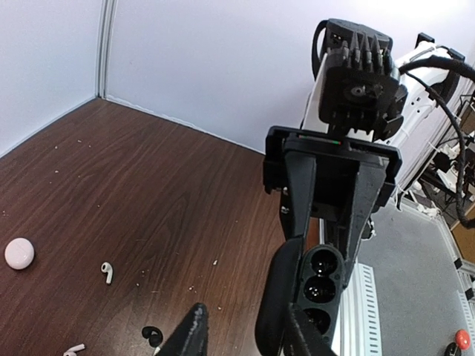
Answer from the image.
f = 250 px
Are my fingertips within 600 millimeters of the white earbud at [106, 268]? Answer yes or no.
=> yes
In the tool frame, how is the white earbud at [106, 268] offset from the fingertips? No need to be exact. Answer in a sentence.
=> Move 195 millimeters to the left, 143 millimeters down and 161 millimeters forward.
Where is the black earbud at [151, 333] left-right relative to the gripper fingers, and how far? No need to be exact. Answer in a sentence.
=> That's 119 millimeters to the left.
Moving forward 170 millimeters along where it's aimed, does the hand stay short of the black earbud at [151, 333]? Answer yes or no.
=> no
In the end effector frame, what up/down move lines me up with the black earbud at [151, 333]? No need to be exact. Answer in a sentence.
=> Jog 191 millimeters down.
